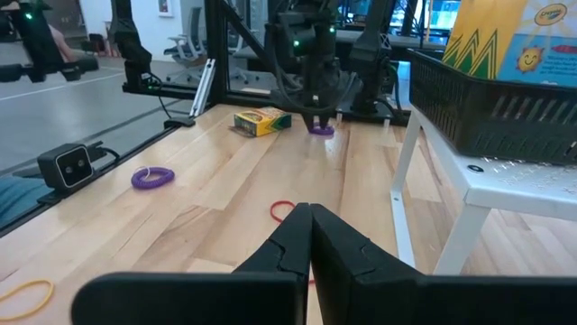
distance from camera to the spot at pixel (519,35) (inches)	6.4
the spot at pixel (372,236) z distance from camera (inches)	13.1
true distance the spot at pixel (109,107) to the spot at pixel (372,236) (inches)	112.2
the spot at pixel (499,51) camera range (inches)	6.8
farther one between the spot at pixel (531,173) and the spot at pixel (109,107)	spot at pixel (109,107)
the spot at pixel (445,77) distance from viewpoint (inches)	8.2
lens-to-spot at pixel (53,103) distance (inches)	102.9
